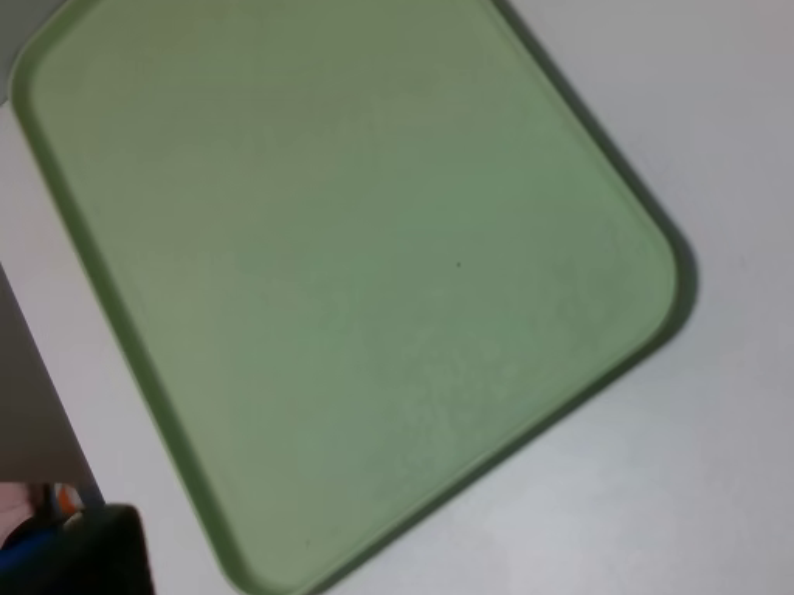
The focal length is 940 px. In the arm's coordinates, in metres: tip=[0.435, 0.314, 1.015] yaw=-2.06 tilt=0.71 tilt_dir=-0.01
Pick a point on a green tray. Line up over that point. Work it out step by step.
Green tray: pixel (366, 253)
Going straight down, the gripper lands at: (774, 547)
Error right in the picture ≈ -0.183 m
Error up in the picture ≈ 0.142 m
Picture right, in the arm's axes = (cos(yaw), sin(yaw)) = (cos(-2.06), sin(-2.06)) = (-0.470, -0.883)
Picture up, in the arm's axes = (-sin(yaw), cos(yaw)) = (0.883, -0.470)
Move = error right · picture right + error up · picture up = -0.183 · (-0.470, -0.883) + 0.142 · (0.883, -0.470) = (0.211, 0.095) m
Target = tip + move = (0.435, 0.314) + (0.211, 0.095) = (0.646, 0.409) m
Length of the move = √(0.211² + 0.095²) = 0.231 m
Already lined up (within 0.02 m)? 0.231 ≥ 0.02, so no
